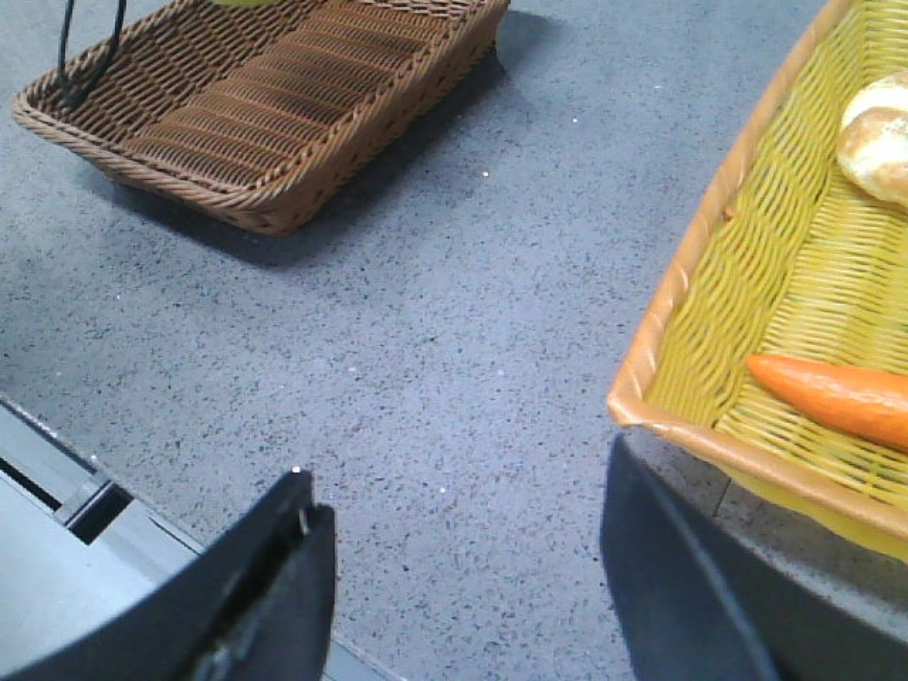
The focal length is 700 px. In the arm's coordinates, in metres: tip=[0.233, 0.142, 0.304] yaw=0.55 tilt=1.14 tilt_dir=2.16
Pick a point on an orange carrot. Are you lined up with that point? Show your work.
Orange carrot: pixel (856, 400)
Where the gripper would land, going straight down: below the picture
Error right in the picture ≈ 0.151 m
Error up in the picture ≈ 0.124 m
Picture right, in the arm's axes = (cos(yaw), sin(yaw)) = (cos(0.55), sin(0.55)) = (0.853, 0.523)
Picture up, in the arm's axes = (-sin(yaw), cos(yaw)) = (-0.523, 0.853)
Move = error right × picture right + error up × picture up = 0.151 × (0.853, 0.523) + 0.124 × (-0.523, 0.853) = (0.064, 0.185) m
Goal = tip + move = (0.233, 0.142) + (0.064, 0.185) = (0.297, 0.327) m
Length of the move = √(0.064² + 0.185²) = 0.196 m
Lined up (within 0.02 m)? 0.196 ≥ 0.02, so no
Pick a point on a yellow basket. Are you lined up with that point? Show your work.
Yellow basket: pixel (789, 266)
Where the gripper would land, going straight down: below the picture
Error right in the picture ≈ 0.163 m
Error up in the picture ≈ 0.229 m
Picture right, in the arm's axes = (cos(yaw), sin(yaw)) = (cos(0.55), sin(0.55)) = (0.853, 0.523)
Picture up, in the arm's axes = (-sin(yaw), cos(yaw)) = (-0.523, 0.853)
Move = error right × picture right + error up × picture up = 0.163 × (0.853, 0.523) + 0.229 × (-0.523, 0.853) = (0.019, 0.281) m
Goal = tip + move = (0.233, 0.142) + (0.019, 0.281) = (0.252, 0.423) m
Length of the move = √(0.019² + 0.281²) = 0.282 m
Lined up (within 0.02 m)? 0.282 ≥ 0.02, so no
